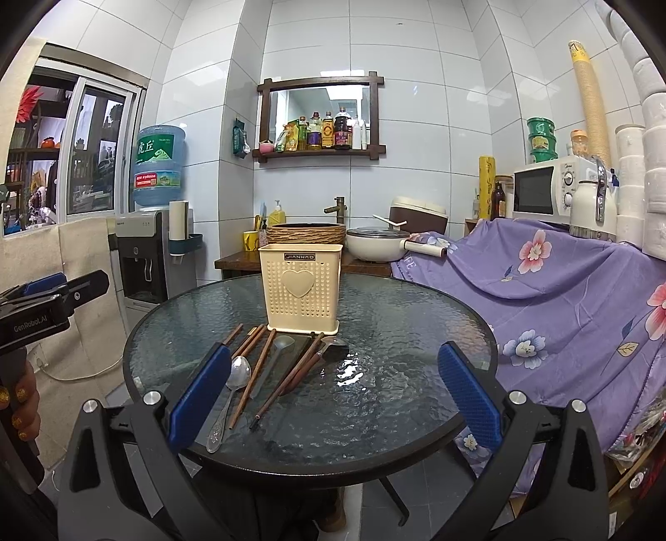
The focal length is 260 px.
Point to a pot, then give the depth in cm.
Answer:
(375, 243), 101.7 cm

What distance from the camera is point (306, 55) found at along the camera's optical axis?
1.237 meters

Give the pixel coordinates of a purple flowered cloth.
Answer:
[562,291]

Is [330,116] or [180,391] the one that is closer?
[180,391]

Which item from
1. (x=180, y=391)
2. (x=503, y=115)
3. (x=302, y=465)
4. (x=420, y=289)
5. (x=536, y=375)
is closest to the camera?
(x=180, y=391)

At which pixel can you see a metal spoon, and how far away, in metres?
(233,387), 0.291 metres

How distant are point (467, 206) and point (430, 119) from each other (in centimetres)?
57.0

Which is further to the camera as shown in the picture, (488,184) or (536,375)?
(488,184)

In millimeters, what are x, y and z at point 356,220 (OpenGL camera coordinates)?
(138, 276, -1454)

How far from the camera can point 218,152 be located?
1055 mm

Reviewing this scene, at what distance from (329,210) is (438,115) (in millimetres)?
906

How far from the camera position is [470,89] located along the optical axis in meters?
1.160

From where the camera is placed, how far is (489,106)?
115.0 centimetres

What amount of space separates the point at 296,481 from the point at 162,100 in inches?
68.96

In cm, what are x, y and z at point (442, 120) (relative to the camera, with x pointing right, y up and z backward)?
(65.9, 89.1, -125.0)

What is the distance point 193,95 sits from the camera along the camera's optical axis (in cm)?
99.2

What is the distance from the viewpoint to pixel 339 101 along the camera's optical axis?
130.8 cm

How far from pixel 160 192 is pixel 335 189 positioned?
948 millimetres

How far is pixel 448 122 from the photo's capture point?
124.7cm

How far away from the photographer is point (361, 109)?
1.306 meters
